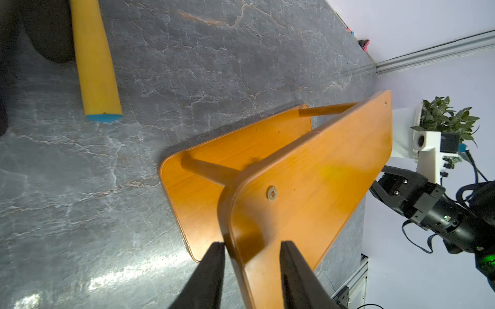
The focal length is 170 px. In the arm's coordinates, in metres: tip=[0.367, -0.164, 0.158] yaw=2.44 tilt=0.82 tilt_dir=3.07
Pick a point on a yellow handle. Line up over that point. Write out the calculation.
Yellow handle: pixel (93, 57)
Going straight down, the gripper lands at: (249, 250)
Gap right in the image ≈ -0.064 m
Gap up in the image ≈ 0.120 m
Image right, in the arm's axes = (cos(yaw), sin(yaw)) = (cos(2.44), sin(2.44)) = (-0.764, 0.645)
Image up, in the arm's axes = (-sin(yaw), cos(yaw)) = (-0.645, -0.764)
Move = gap right × image right + gap up × image up = -0.064 × (-0.764, 0.645) + 0.120 × (-0.645, -0.764) = (-0.029, -0.133) m
Target = tip + move = (0.367, -0.164) + (-0.029, -0.133) = (0.338, -0.297) m
Distance to move = √((-0.029)² + (-0.133)²) = 0.136 m
Already lined up (within 0.02 m)? 0.136 ≥ 0.02, so no
